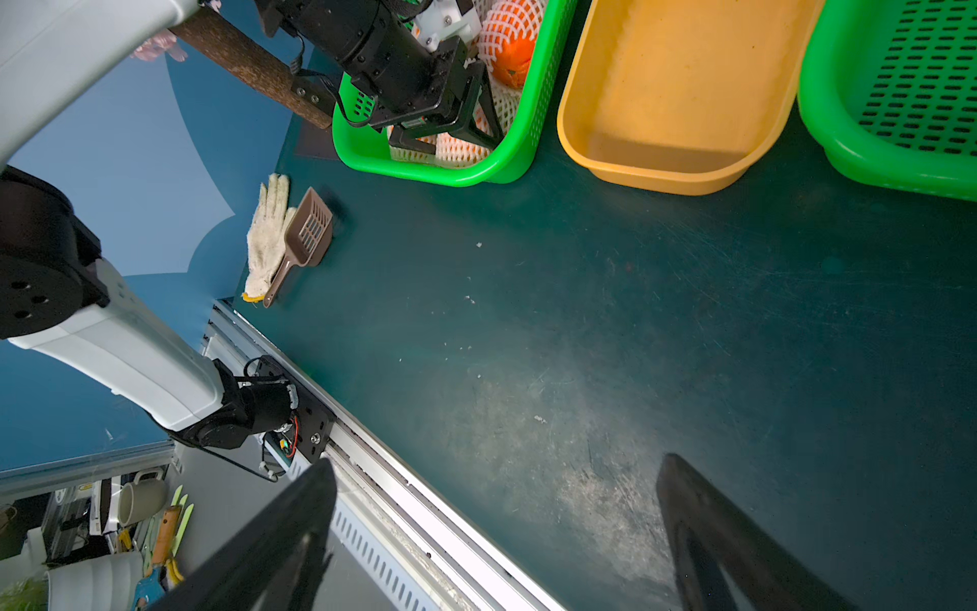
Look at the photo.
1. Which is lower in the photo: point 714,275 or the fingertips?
In the photo, the fingertips appear lower than point 714,275.
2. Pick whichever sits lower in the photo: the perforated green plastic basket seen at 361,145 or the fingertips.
The fingertips are lower in the photo.
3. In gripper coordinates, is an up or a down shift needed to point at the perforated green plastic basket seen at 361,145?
It's up in the gripper's frame.
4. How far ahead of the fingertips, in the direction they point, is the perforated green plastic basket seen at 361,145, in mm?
I'd say 380 millimetres.
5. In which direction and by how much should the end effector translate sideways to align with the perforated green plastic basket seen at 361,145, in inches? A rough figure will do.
My estimate is 6 inches left.
